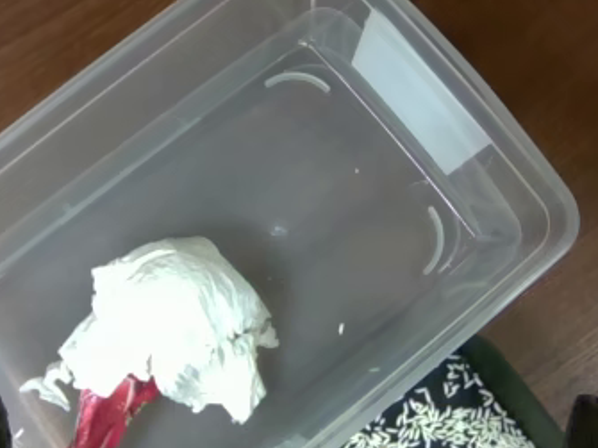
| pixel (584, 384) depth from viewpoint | 32.8 cm. |
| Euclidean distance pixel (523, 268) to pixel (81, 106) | 20.2 cm. |
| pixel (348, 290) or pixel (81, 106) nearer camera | Pixel (81, 106). |
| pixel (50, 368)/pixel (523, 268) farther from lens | Pixel (50, 368). |
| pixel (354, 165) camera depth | 34.1 cm. |
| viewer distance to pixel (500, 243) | 31.2 cm. |
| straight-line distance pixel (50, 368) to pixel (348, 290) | 17.1 cm. |
